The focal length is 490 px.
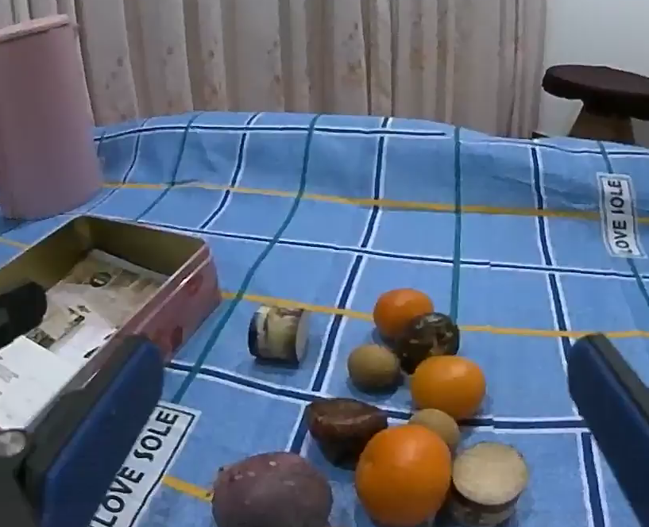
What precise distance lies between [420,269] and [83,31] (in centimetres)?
103.2

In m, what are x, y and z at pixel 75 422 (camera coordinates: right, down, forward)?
(-0.046, 0.031, 0.079)

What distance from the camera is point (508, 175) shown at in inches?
16.85

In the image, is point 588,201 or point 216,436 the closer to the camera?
point 216,436

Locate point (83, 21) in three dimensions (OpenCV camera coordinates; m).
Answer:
(-0.589, -0.549, 0.948)

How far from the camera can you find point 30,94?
432 mm

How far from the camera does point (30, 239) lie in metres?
0.449

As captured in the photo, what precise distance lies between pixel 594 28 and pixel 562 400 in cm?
257.7

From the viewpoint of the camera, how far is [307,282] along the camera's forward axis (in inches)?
14.59

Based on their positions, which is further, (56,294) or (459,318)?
(56,294)

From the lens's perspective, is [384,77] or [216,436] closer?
[216,436]

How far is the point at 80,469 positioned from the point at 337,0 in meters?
1.546

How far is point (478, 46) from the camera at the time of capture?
6.462 feet

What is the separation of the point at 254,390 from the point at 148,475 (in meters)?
0.083

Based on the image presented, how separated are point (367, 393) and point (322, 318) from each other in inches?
2.90

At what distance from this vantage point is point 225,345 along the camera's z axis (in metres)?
0.316

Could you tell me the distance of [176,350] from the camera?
0.311 metres

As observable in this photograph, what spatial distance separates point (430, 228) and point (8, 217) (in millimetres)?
478

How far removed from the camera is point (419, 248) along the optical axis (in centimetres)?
40.2

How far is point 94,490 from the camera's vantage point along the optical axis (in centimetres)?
7.8

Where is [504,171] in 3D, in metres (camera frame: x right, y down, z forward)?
(0.170, -0.085, 0.430)

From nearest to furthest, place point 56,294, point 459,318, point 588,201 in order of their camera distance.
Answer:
1. point 459,318
2. point 56,294
3. point 588,201

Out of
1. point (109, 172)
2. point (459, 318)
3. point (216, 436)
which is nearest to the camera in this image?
point (216, 436)
